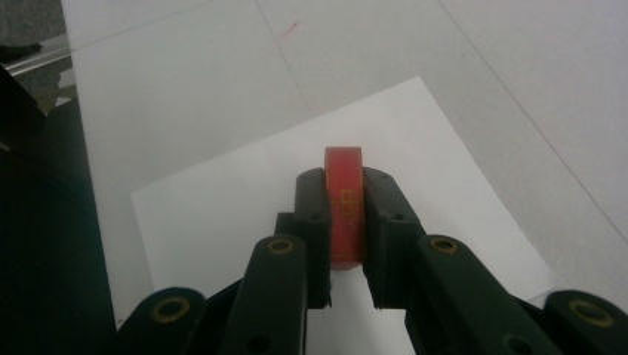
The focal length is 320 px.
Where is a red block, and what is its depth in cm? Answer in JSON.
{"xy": [342, 157], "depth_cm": 9.8}
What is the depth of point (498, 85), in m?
0.156
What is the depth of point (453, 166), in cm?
14.2
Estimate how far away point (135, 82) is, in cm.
16.8
